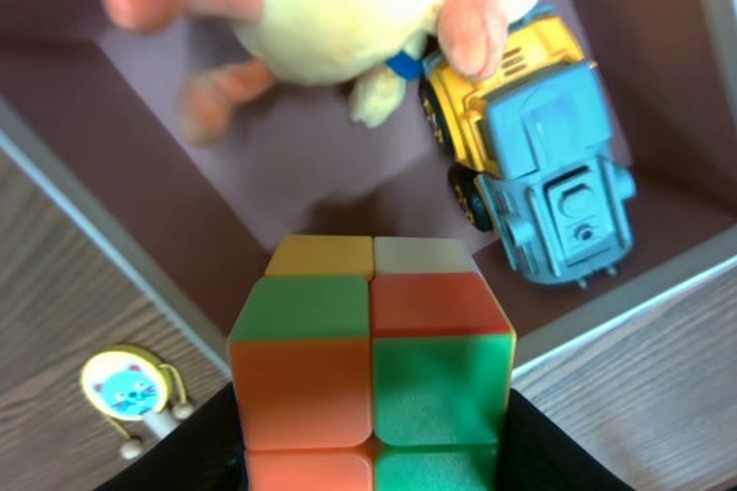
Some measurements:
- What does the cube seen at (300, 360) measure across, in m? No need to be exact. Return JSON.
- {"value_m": 0.02}
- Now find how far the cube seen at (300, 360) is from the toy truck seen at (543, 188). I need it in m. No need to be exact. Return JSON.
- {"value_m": 0.12}
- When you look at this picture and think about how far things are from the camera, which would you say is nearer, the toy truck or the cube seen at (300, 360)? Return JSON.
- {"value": "cube"}
